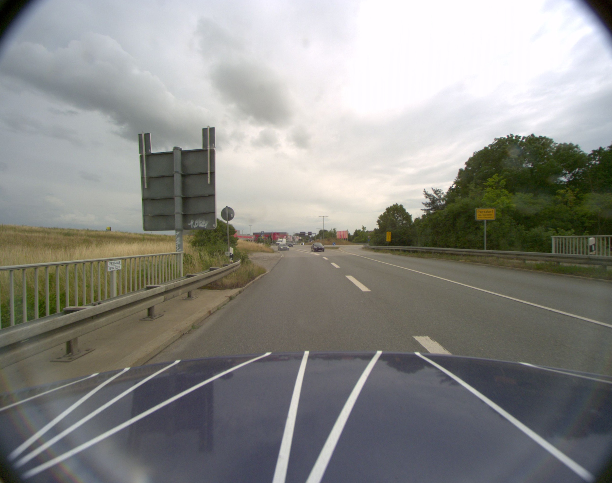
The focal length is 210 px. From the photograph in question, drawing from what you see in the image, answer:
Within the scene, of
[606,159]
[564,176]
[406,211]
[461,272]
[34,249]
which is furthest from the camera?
[406,211]

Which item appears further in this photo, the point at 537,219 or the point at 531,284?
the point at 537,219

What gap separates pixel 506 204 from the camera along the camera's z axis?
599 inches

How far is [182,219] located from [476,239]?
20.2 m

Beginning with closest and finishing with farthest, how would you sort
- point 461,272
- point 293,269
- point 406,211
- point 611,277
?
point 611,277 < point 461,272 < point 293,269 < point 406,211

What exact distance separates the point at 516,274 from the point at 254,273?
427 inches

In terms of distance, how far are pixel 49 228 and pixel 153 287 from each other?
49171mm

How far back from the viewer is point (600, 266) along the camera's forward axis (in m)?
6.96

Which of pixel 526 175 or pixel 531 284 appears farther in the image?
pixel 526 175

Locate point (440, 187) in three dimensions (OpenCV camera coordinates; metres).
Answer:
(20.07, -8.42, 32.29)

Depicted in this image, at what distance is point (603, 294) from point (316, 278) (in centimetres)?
827

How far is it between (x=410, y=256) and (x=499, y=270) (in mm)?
9013

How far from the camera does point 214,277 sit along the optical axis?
19.6 feet

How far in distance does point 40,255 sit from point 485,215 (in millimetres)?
26023

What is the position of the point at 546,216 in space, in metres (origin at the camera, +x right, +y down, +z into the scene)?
(17.21, -1.96, 15.49)

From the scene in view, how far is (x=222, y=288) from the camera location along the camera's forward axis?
674cm

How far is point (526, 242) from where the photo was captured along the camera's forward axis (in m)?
12.7

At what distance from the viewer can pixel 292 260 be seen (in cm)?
1887

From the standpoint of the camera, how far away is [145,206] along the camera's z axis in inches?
386

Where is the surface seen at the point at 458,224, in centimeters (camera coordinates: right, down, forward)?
(1332, -168, 1890)

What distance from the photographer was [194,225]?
411 inches

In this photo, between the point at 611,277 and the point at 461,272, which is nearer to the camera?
the point at 611,277

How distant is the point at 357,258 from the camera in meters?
18.1
